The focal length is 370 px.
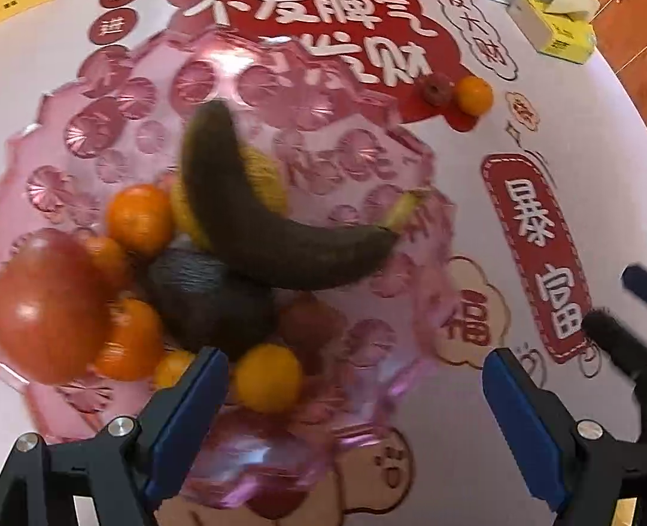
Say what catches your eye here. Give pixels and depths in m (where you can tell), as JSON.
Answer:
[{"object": "big red apple", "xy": [46, 307], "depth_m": 0.117}, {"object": "blackened banana", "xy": [254, 206], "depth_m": 0.158}, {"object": "dark avocado", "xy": [210, 298], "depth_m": 0.173}, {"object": "pink bowl", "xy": [31, 130]}, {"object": "small orange", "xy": [267, 379], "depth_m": 0.168}]

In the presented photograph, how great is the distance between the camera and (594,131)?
0.398 meters

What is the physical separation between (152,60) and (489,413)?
0.351 meters

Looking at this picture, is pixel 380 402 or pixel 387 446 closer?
pixel 380 402

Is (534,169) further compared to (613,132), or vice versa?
(613,132)

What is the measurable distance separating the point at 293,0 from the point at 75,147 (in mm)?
283

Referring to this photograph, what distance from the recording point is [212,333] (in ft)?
0.569

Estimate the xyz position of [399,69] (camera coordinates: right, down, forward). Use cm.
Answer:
(7.3, -19.4, 32.7)

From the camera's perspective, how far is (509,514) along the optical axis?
0.732ft

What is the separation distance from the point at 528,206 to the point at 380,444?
10.01 inches

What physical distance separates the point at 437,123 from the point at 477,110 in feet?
0.153

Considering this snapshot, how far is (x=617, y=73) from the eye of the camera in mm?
1291

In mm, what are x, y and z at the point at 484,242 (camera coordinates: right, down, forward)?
(135, -17, 288)

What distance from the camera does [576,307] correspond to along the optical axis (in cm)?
29.5

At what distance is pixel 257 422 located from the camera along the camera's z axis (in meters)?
0.173

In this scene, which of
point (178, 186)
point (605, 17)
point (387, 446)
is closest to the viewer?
point (178, 186)

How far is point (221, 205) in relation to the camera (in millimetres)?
145

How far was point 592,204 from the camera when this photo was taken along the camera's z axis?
0.345 metres
